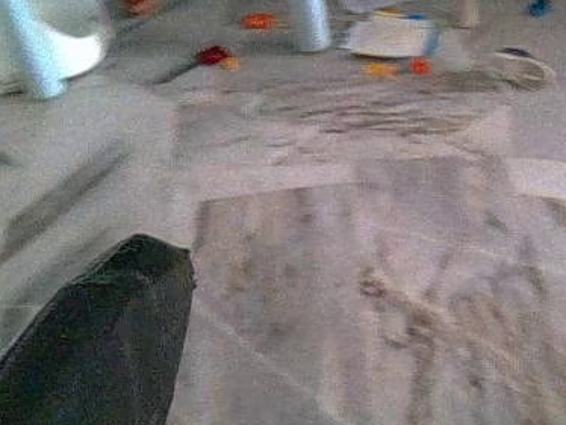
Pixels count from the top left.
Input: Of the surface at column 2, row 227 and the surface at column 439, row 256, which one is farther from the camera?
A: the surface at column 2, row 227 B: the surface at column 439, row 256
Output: A
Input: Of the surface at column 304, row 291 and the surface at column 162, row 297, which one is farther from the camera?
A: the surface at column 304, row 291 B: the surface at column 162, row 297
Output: A
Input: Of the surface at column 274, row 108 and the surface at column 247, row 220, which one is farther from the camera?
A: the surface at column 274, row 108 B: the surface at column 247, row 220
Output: A
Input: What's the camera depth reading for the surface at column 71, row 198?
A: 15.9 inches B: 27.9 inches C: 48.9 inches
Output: C
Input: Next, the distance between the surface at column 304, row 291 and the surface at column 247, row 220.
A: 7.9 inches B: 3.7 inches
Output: A
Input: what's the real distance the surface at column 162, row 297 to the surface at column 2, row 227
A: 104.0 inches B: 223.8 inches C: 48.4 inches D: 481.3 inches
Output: C
